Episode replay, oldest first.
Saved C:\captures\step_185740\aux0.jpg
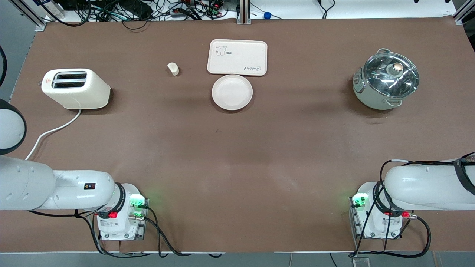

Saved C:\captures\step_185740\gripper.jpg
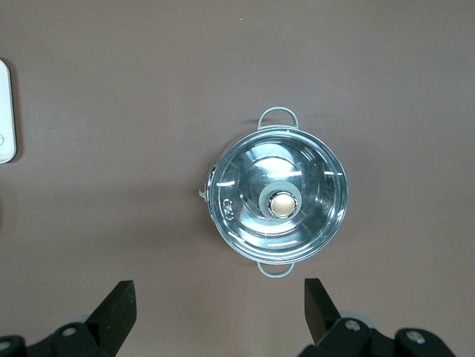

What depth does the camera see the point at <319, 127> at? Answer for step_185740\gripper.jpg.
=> 61.9 cm
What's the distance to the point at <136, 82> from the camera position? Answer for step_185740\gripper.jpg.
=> 60.7 cm
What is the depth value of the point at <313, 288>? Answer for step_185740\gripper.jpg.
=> 13.4 cm
